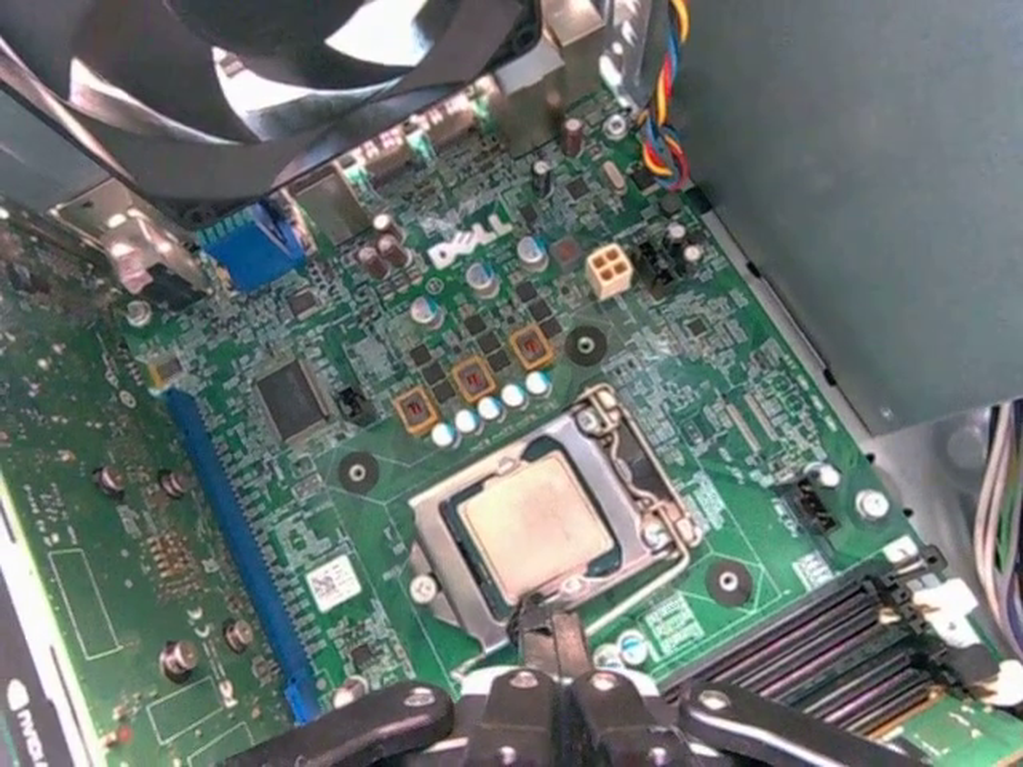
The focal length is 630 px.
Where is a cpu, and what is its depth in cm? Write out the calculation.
Pixel: (533, 528)
Endpoints: (480, 553), (587, 495)
Span in the image = √((587 - 480)² + (553 - 495)²) = 122 px
Actual span ≈ 3.3 cm
Distance from the camera = focal length × actual span / span in the image = 630 × 3.3 / 122 = 17.0 cm
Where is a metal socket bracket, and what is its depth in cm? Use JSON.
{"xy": [648, 489], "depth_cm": 17.5}
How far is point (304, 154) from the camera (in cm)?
14.5
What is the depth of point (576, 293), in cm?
19.1
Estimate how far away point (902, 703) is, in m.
0.153
